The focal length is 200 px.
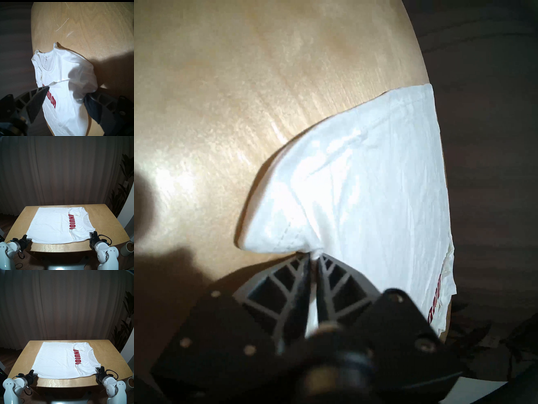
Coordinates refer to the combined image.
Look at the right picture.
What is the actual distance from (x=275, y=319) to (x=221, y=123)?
0.266 ft

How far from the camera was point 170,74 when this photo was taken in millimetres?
58

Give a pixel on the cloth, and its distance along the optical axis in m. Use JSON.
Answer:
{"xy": [377, 183], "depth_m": 0.190}

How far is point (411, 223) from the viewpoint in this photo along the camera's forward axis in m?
0.272

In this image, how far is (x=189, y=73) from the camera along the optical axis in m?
0.064

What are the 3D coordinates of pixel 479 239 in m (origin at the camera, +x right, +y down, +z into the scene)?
(0.817, 0.209, 1.090)

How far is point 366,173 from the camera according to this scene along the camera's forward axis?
17.2 centimetres

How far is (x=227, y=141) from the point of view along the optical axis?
7.9 cm

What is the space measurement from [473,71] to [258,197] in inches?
41.13

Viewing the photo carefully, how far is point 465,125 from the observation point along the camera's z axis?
2.850 feet

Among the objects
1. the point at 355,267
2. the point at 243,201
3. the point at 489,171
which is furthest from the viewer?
the point at 489,171

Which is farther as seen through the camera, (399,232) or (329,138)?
(399,232)

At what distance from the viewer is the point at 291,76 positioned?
0.353 feet

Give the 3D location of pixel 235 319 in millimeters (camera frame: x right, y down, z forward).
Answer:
(-34, 41, 60)

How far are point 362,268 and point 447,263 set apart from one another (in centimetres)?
41.3

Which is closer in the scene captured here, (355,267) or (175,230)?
(175,230)

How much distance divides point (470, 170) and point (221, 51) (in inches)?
44.57

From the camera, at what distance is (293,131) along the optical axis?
0.109 metres
